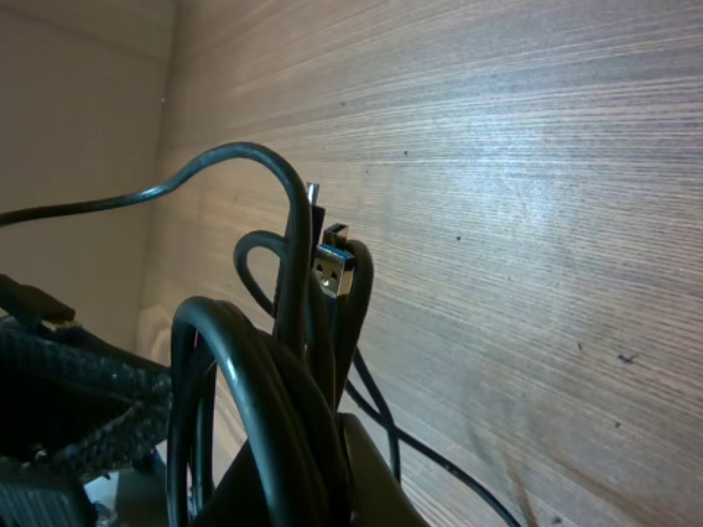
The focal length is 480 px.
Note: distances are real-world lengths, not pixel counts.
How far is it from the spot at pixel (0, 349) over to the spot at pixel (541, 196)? 277 mm
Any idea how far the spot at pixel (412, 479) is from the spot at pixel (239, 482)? 323 mm
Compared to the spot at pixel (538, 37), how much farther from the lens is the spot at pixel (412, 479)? 56 mm
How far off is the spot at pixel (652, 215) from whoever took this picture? 245 mm
